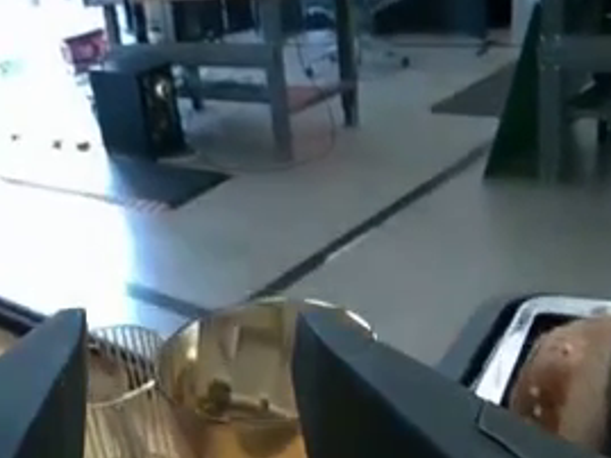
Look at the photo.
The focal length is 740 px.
Input: For pixel column 103, row 200 and the toast slice at column 571, row 370, how much farther from the camera is the first?
Output: Just about 3.35m.
Input: Which is nearer to us in this shot, pixel column 609, row 264 or pixel column 568, row 78?
Output: Pixel column 609, row 264, I think.
Input: Which sits in front relative to the camera, pixel column 437, row 187 or pixel column 348, row 304?
Output: Pixel column 348, row 304, by the look of it.
